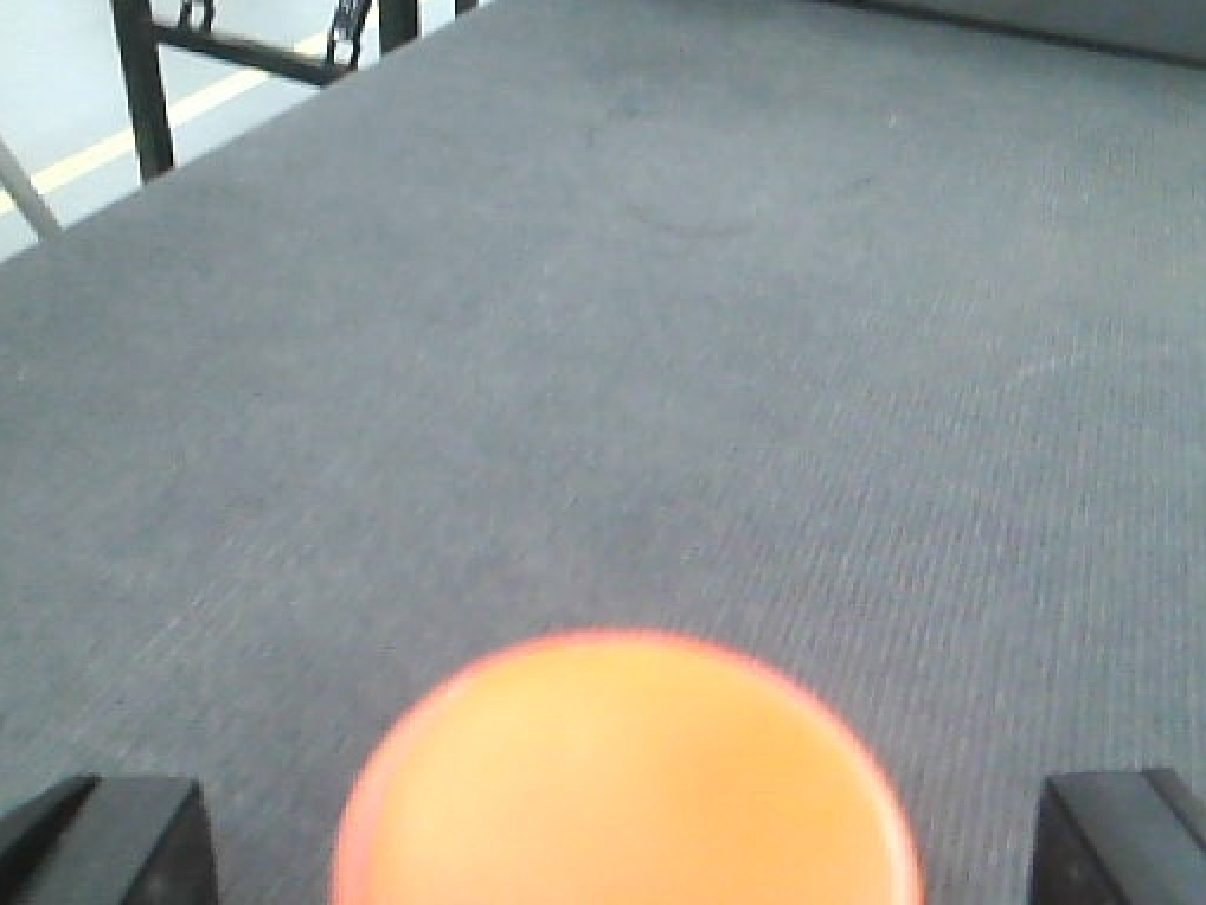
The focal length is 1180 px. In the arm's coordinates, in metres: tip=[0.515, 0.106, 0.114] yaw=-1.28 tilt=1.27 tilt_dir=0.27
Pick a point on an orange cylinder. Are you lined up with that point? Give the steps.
Orange cylinder: at (631, 861)
Where the gripper would land if lowered straight down: (618, 806)
Gap right in the picture ≈ -0.002 m
Gap up in the picture ≈ -0.023 m
Picture right, in the arm's axes = (cos(yaw), sin(yaw)) = (cos(-1.28), sin(-1.28)) = (0.287, -0.958)
Picture up, in the arm's axes = (-sin(yaw), cos(yaw)) = (0.958, 0.287)
Move = gap right * picture right + gap up * picture up = -0.002 * (0.287, -0.958) + (-0.023) * (0.958, 0.287) = (-0.023, -0.005) m
New position = tip + move = (0.515, 0.106) + (-0.023, -0.005) = (0.492, 0.101) m
Distance to move = sqrt((-0.023)^2 + (-0.005)^2) = 0.024 m
Lined up (within 0.02 m)? 0.024 >= 0.02, so no
